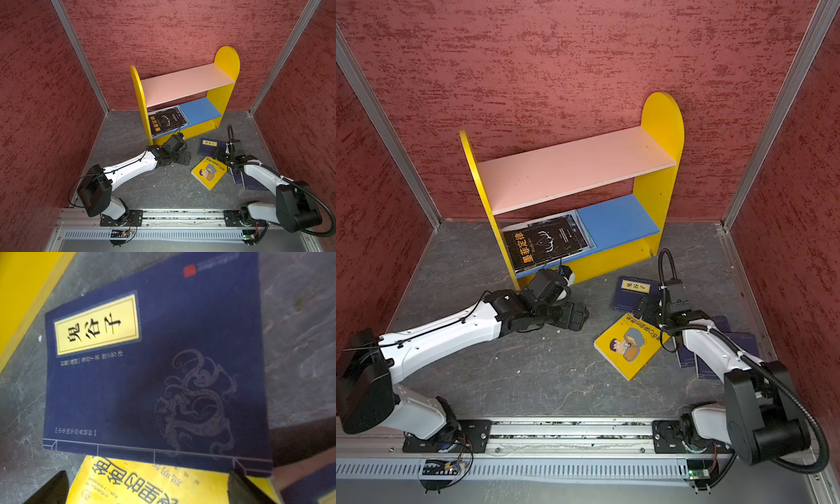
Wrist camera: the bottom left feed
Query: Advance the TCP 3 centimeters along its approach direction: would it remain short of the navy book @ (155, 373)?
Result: yes
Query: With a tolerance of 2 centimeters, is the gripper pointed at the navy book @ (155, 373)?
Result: no
